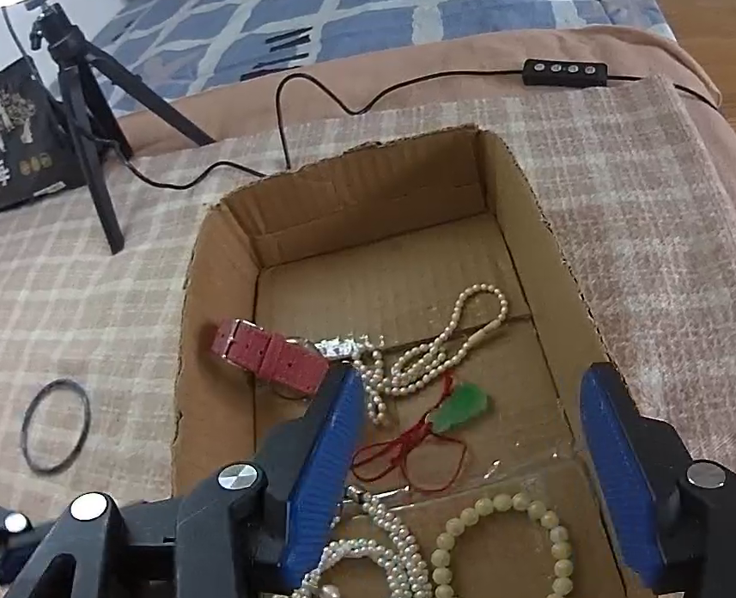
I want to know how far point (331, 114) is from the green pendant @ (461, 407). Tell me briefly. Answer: Just about 0.284 m.
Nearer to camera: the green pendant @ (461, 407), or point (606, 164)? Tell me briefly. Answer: The green pendant @ (461, 407), I think.
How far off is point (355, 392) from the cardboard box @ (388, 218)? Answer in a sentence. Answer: I'd say 0.212 m.
